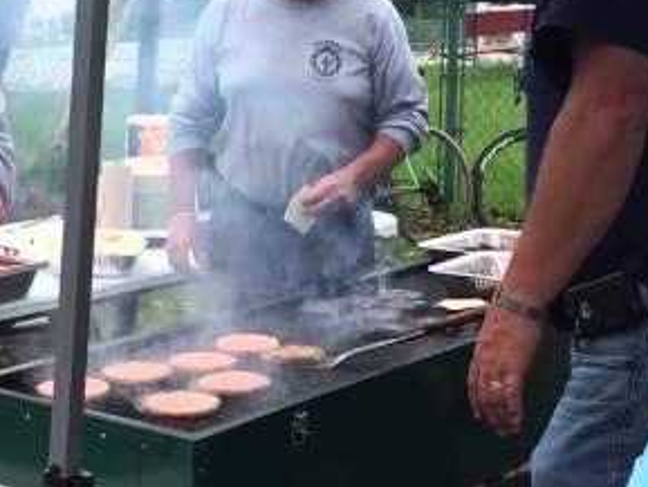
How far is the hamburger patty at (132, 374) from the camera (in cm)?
316.8
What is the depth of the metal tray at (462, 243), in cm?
442.2
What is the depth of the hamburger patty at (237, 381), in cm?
303.7
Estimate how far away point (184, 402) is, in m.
2.825
